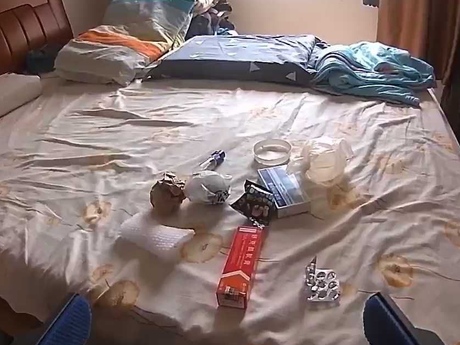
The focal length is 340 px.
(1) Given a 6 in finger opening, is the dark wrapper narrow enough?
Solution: Yes
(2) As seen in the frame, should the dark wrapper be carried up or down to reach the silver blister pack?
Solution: Down
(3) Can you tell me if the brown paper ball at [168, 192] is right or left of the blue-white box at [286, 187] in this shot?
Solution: Left
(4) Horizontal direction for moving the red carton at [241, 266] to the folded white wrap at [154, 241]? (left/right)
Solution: Left
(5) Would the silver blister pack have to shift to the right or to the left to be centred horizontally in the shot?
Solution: Left
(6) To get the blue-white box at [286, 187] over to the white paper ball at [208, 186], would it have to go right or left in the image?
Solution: Left
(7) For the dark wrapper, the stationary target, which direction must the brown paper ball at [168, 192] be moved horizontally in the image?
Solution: Right
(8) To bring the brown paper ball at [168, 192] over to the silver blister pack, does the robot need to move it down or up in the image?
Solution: Down
